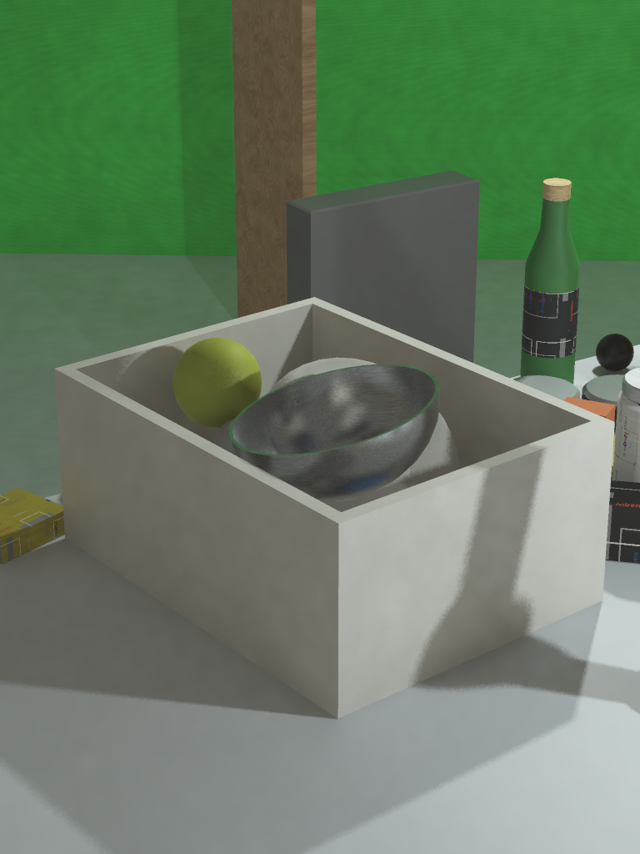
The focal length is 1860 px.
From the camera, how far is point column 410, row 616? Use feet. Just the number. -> 4.8
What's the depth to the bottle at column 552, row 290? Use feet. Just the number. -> 6.6
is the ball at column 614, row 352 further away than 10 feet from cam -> no
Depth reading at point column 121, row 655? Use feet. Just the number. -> 5.1
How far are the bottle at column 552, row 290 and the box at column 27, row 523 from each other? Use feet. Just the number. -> 2.1
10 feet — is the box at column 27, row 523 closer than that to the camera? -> yes
